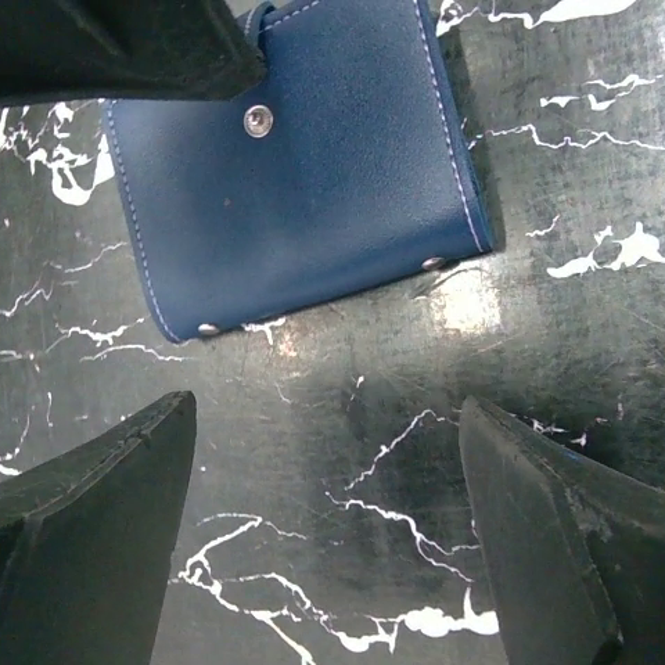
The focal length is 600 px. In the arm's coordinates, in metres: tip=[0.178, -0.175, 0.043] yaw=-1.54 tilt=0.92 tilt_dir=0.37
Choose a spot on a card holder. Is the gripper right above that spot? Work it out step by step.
Card holder: pixel (298, 187)
Where the gripper would land: (368, 394)
Error right in the picture ≈ -0.013 m
Error up in the picture ≈ 0.058 m
Picture right, in the arm's axes = (cos(yaw), sin(yaw)) = (cos(-1.54), sin(-1.54)) = (0.031, -1.000)
Picture up, in the arm's axes = (-sin(yaw), cos(yaw)) = (1.000, 0.031)
Move = error right × picture right + error up × picture up = -0.013 × (0.031, -1.000) + 0.058 × (1.000, 0.031) = (0.058, 0.015) m
Goal = tip + move = (0.178, -0.175) + (0.058, 0.015) = (0.236, -0.160) m
Length of the move = √(0.058² + 0.015²) = 0.060 m
Lined up (within 0.02 m)? 0.060 ≥ 0.02, so no
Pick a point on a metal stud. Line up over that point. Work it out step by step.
Metal stud: pixel (256, 118)
Where the gripper would land: (368, 394)
Error right in the picture ≈ -0.026 m
Error up in the picture ≈ 0.079 m
Picture right, in the arm's axes = (cos(yaw), sin(yaw)) = (cos(-1.54), sin(-1.54)) = (0.031, -1.000)
Picture up, in the arm's axes = (-sin(yaw), cos(yaw)) = (1.000, 0.031)
Move = error right × picture right + error up × picture up = -0.026 × (0.031, -1.000) + 0.079 × (1.000, 0.031) = (0.078, 0.028) m
Goal = tip + move = (0.178, -0.175) + (0.078, 0.028) = (0.256, -0.147) m
Length of the move = √(0.078² + 0.028²) = 0.083 m
Already lined up (within 0.02 m)? 0.083 ≥ 0.02, so no
